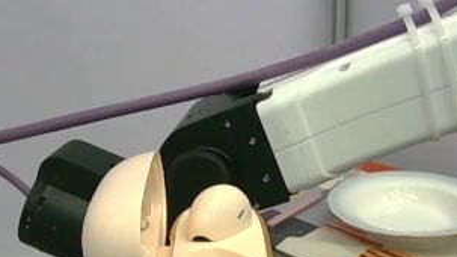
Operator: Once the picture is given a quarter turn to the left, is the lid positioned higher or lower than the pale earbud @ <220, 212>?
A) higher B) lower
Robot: B
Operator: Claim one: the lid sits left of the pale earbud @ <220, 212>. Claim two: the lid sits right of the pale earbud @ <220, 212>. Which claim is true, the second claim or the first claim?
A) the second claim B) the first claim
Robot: B
